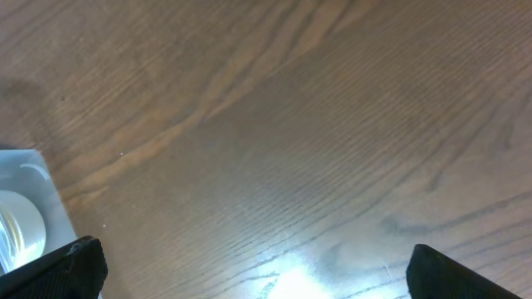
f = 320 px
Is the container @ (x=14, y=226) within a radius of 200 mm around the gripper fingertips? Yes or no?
no
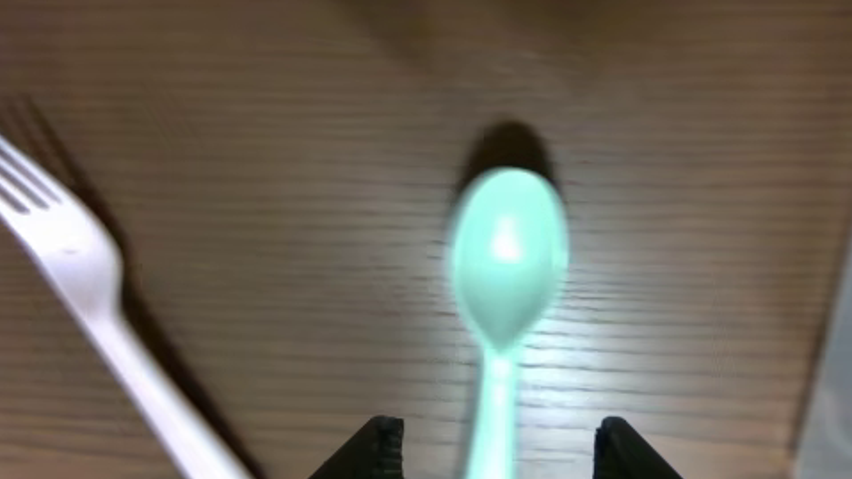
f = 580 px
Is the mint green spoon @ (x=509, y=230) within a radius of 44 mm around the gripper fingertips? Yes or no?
no
